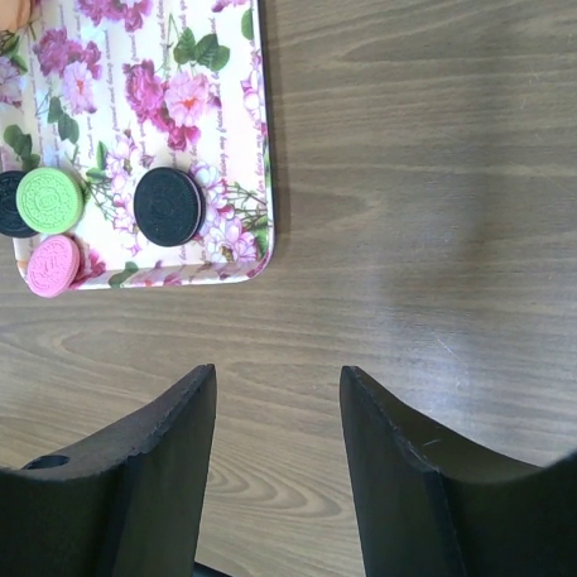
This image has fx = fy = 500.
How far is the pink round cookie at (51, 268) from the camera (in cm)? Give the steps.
Real size ~ 4.4 cm
Endpoints: (39, 295), (67, 237)
Size in the image = sqrt((67 - 39)**2 + (295 - 237)**2) = 64 px
Distance = focal length * real size / size in the image = 500 * 4.4 / 64 = 34.4 cm
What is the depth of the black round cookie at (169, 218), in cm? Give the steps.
Real size ~ 4.5 cm
Endpoints: (169, 168), (169, 246)
Size in the image = 246 - 168 = 78 px
Distance = focal length * real size / size in the image = 500 * 4.5 / 78 = 28.8 cm
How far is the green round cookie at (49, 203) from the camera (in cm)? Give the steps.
Real size ~ 4.3 cm
Endpoints: (49, 168), (49, 234)
Size in the image = 234 - 168 = 66 px
Distance = focal length * real size / size in the image = 500 * 4.3 / 66 = 32.6 cm
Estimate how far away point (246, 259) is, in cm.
28.3
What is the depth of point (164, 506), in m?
0.088
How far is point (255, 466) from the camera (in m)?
0.306
